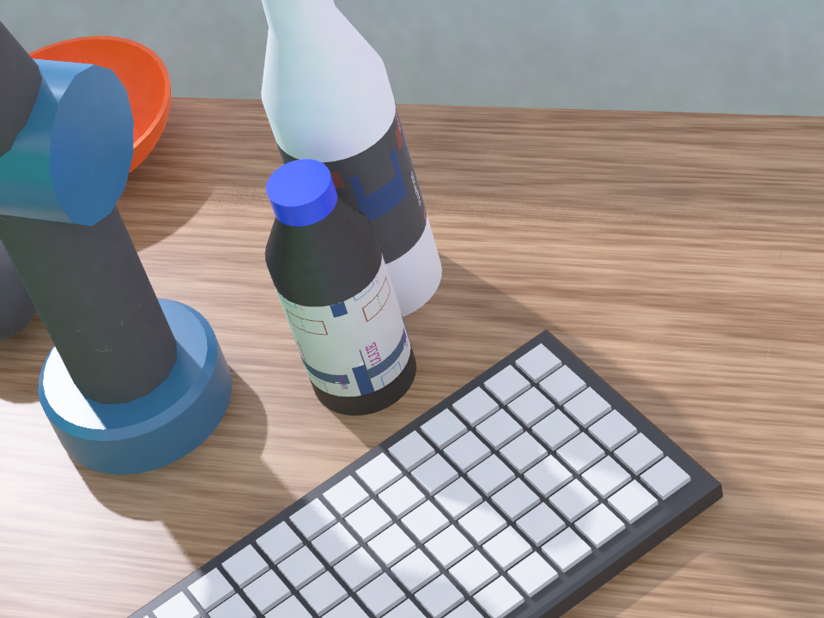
The distance between the lens and the surface at (x=402, y=315) is 1.052 m.
distance from the bottle near (x=336, y=293) to the surface at (x=80, y=377) is roughly 0.140 m
The distance between the lens and the bottle near (x=336, y=293) is 0.951 m.
The surface at (x=80, y=377) is at a depth of 0.998 m.
